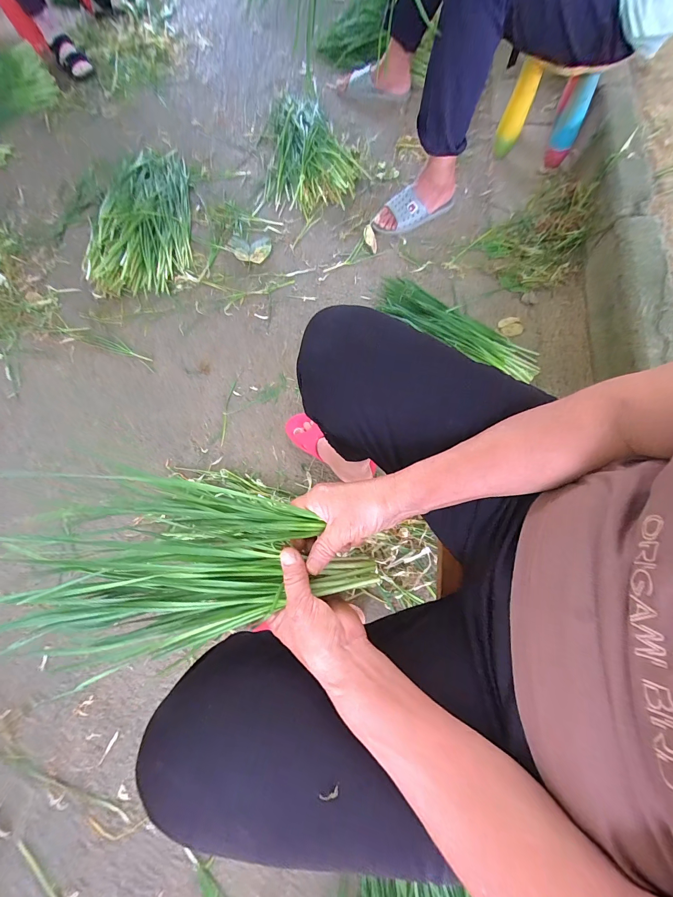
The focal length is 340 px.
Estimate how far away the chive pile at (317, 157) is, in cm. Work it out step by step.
Endpoints: (308, 97), (308, 221)
Actual size ~ 35.5 cm
Apparent size = 221 - 97 = 124 px
Depth = focal length * actual size / apparent size = 340 * 35.5 / 124 = 97.3 cm
